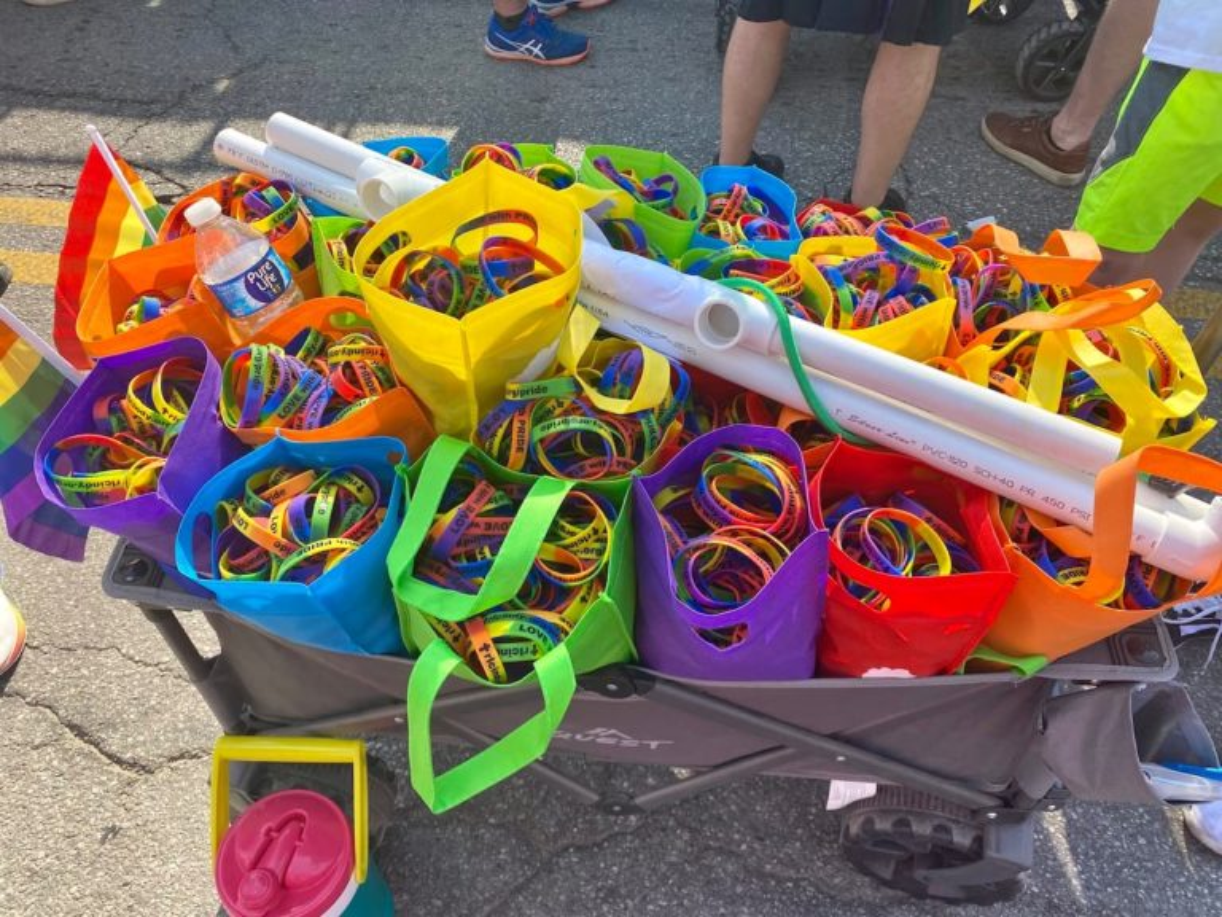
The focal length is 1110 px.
Need to know if point 264,414 is further from the camera than the purple tote bag near 762,615. True or false? Answer: true
Checking: how far is the red bag with bracelets near 904,565 from my camera right now in inches? Answer: It's about 36.1 inches away.
Quick one: depth of the yellow tote bag near 490,327 in inches? Answer: The depth is 36.8 inches.
What's the as-the-crow-flies distance from the purple bag with bracelets near 729,559 to the green tote bag near 492,593 in inches? Answer: 8.4 inches or so.
